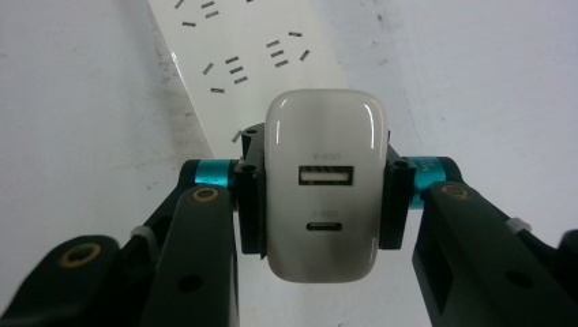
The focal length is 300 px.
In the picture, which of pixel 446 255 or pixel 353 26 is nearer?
pixel 446 255

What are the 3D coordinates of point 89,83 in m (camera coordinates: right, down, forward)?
(-0.130, -0.052, 0.191)

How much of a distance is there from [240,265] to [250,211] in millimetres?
111

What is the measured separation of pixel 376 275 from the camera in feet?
0.631

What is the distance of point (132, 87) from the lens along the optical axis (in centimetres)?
19.3

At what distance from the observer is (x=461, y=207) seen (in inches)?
2.78

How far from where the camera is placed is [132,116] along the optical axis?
0.191m

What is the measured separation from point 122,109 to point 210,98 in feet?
0.227

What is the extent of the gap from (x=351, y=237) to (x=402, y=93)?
0.144 metres

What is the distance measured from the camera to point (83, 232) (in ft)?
0.604

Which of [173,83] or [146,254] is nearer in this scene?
[146,254]

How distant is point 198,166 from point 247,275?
0.118 metres

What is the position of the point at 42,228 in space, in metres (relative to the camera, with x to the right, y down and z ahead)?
(-0.153, 0.041, 0.183)

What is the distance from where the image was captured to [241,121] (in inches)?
6.53

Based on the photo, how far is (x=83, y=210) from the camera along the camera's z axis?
18.5 cm

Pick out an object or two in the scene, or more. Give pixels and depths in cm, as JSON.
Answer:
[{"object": "white charger", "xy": [326, 183], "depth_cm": 9.0}]

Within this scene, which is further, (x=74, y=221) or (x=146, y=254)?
(x=74, y=221)

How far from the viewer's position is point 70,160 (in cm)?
18.7
